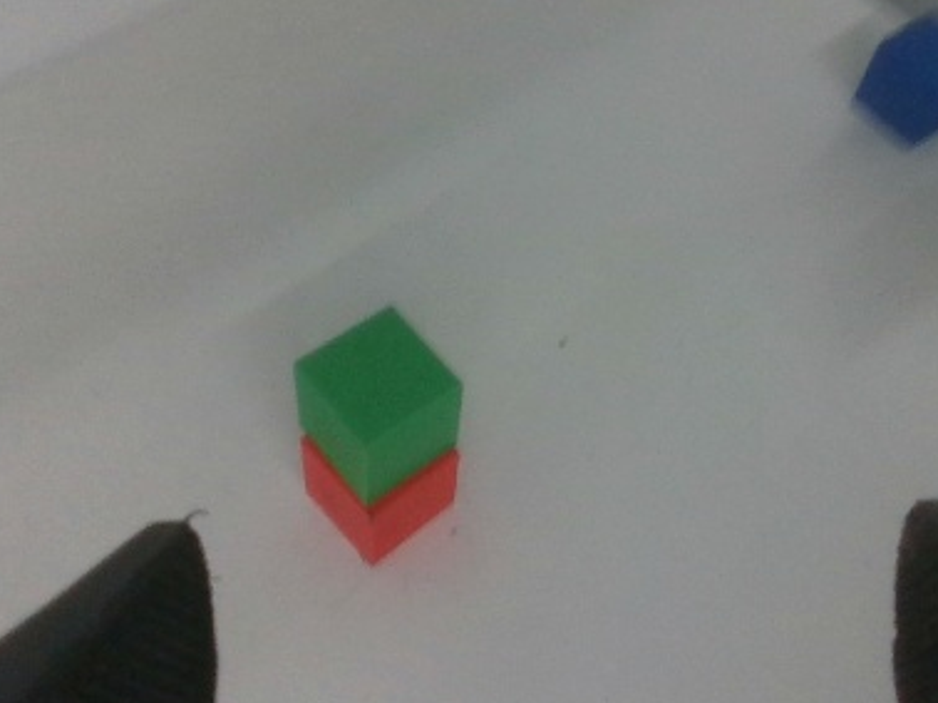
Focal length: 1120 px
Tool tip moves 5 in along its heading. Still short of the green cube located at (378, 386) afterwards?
Yes
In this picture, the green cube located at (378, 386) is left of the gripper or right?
Hmm, left.
